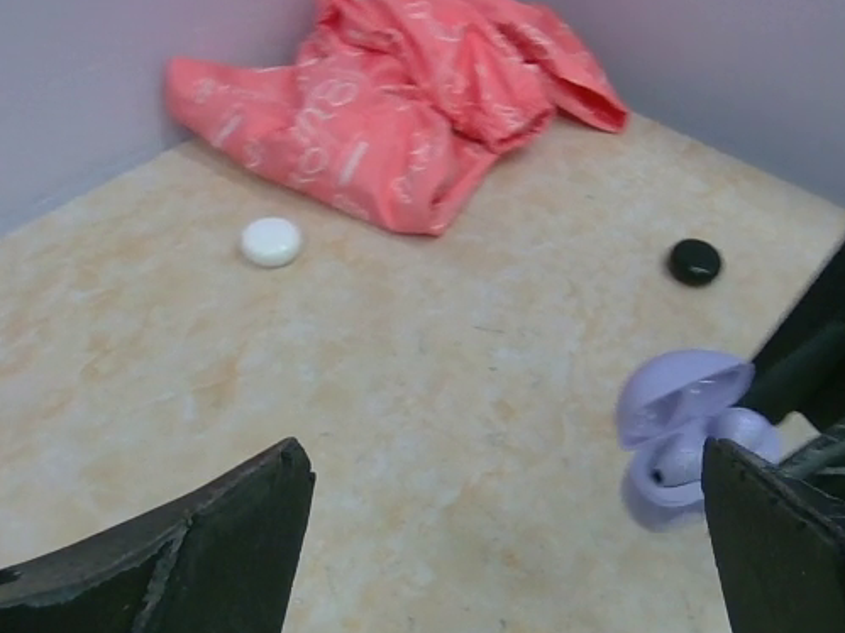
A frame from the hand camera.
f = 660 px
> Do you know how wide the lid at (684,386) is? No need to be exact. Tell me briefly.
The physical width of the lid at (684,386) comes out to 0.02 meters.
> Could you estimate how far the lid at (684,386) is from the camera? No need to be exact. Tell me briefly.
The lid at (684,386) lies at roughly 0.18 meters from the camera.
